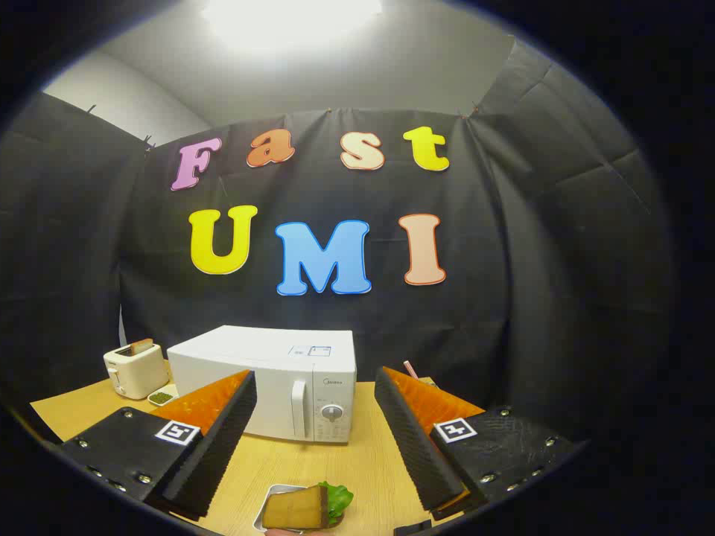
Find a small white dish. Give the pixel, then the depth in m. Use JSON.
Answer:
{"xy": [161, 397], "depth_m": 0.435}

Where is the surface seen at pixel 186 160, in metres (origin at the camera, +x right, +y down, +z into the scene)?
(-0.787, -0.617, 0.849)

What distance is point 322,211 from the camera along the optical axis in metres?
0.847

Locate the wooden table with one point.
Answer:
(348, 464)

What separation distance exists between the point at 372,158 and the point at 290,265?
0.580m

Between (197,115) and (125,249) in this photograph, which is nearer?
(125,249)

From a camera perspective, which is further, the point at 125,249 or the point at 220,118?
the point at 220,118

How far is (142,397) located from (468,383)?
1.114 m

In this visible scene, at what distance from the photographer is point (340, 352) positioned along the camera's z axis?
1.538ft

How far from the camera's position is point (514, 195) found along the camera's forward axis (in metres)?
0.792

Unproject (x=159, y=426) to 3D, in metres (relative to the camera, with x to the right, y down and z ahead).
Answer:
(-0.073, 0.071, 0.049)

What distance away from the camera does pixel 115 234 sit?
0.701 m

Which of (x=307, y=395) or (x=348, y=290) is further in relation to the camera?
(x=348, y=290)

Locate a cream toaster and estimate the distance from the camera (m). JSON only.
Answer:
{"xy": [135, 370], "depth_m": 0.394}

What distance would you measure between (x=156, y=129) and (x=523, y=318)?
8.709 feet

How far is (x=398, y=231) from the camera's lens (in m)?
0.853

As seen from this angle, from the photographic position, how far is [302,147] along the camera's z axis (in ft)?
2.868

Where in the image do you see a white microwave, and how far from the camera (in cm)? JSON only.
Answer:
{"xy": [274, 380], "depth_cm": 37.6}

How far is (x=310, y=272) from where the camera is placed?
2.692 feet

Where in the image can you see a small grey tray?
(258, 519)

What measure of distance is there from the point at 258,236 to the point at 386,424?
804 millimetres

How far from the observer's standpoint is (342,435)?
37.9cm

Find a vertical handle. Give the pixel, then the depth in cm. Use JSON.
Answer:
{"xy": [299, 408], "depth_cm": 36.0}
